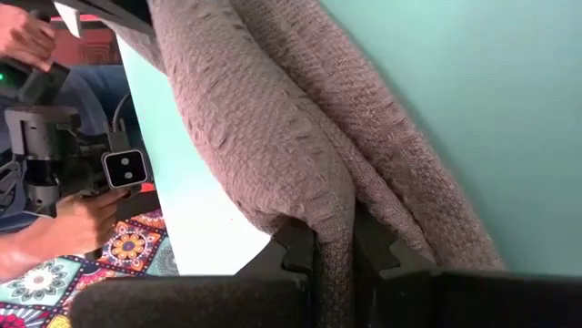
Does point (214, 135) appear closer to the camera than the cloth @ (332, 246) in this picture? Answer yes or no. Answer: no
Depth estimate for point (294, 200), please. Answer in cm. Answer: 9 cm
Identify whichever of point (380, 264) and point (191, 98) lies farther from the camera. Answer: point (191, 98)
8 cm — is point (371, 125) closer than that to the camera? Answer yes or no. Answer: no
Is point (479, 64) out past 4 cm from the camera? Answer yes or no. Answer: yes
